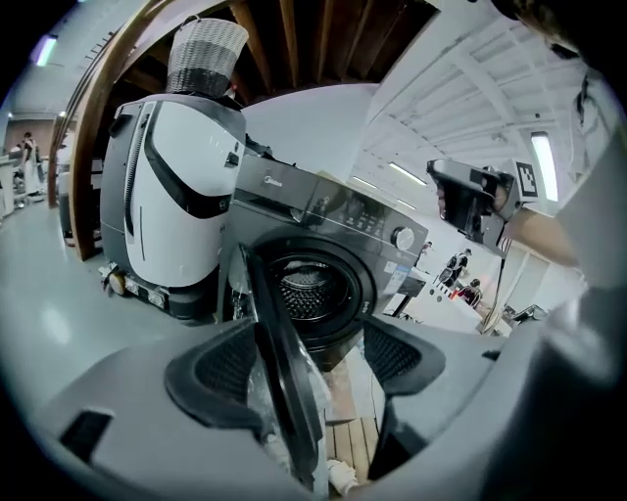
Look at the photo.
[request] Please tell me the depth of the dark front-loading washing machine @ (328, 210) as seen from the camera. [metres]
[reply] That's 0.363 metres.
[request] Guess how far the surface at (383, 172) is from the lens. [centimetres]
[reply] Roughly 435.0 centimetres.
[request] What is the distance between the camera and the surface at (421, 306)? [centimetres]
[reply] It's 213.1 centimetres away.
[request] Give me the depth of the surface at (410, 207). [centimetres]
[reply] Estimated at 615.9 centimetres.
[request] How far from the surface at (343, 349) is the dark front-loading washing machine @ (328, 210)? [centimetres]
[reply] About 59.9 centimetres apart.
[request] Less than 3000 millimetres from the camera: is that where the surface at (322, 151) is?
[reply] Yes
